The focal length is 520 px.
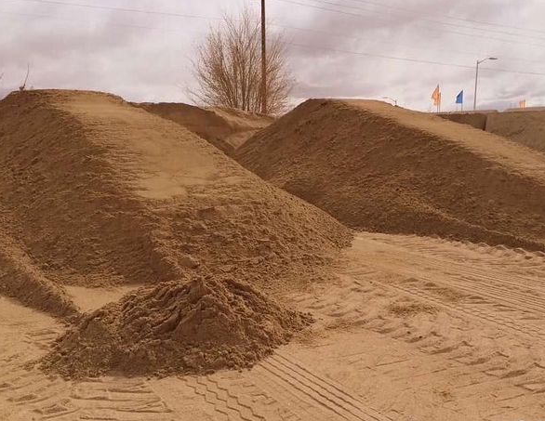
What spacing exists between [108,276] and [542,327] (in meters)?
4.12

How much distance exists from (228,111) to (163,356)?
14.3 m

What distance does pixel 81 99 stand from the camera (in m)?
9.52

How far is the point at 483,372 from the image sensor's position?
3.56 metres

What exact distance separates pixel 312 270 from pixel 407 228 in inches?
113

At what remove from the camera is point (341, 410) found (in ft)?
10.2

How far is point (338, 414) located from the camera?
3067mm

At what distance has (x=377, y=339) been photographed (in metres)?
4.15

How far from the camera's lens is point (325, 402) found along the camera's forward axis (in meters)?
3.19

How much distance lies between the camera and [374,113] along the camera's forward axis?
11.3 metres

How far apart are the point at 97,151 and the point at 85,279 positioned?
7.79 feet

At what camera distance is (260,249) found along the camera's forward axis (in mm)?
6101

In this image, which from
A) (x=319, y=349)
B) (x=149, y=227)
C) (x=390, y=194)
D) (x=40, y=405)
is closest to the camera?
(x=40, y=405)

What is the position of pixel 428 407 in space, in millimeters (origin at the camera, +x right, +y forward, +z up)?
(928, 3128, -1175)

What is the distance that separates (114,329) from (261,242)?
2.56 meters

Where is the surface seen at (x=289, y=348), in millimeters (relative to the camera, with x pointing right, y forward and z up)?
(131, 3992, -1045)

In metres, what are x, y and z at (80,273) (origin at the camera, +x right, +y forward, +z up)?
(-2.03, 5.57, -0.67)

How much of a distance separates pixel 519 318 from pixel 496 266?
71.6 inches

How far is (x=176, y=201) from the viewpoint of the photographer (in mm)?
6405

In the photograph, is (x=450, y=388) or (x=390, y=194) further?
(x=390, y=194)

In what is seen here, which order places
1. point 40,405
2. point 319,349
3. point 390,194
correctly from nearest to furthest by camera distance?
point 40,405 < point 319,349 < point 390,194

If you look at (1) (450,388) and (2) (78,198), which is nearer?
(1) (450,388)

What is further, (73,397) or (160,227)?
(160,227)
